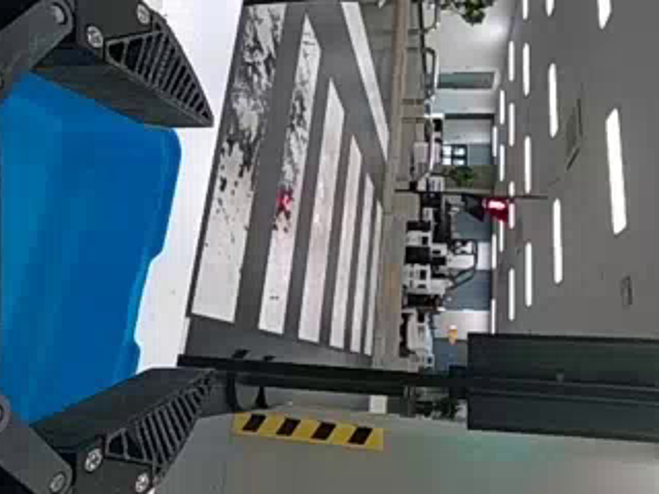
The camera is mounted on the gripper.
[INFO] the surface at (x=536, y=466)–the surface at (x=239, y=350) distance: 1.60 m
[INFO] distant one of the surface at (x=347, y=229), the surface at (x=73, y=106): the surface at (x=347, y=229)
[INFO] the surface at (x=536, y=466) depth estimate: 2.02 m
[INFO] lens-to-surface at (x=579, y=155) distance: 4.66 m
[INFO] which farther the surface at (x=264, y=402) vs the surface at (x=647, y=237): the surface at (x=647, y=237)
